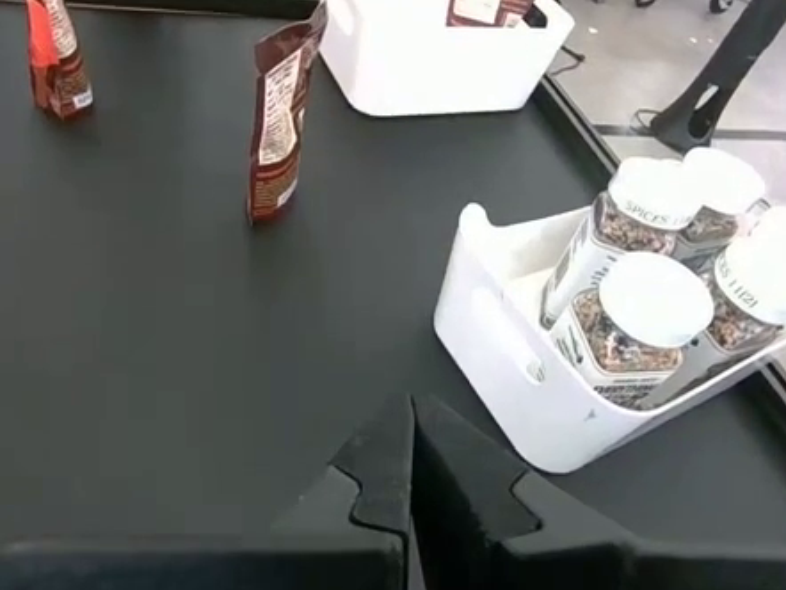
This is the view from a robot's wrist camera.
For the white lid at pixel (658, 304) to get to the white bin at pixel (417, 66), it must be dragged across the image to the left.
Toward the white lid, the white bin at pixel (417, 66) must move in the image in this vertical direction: down.
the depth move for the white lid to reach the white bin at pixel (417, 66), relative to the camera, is farther
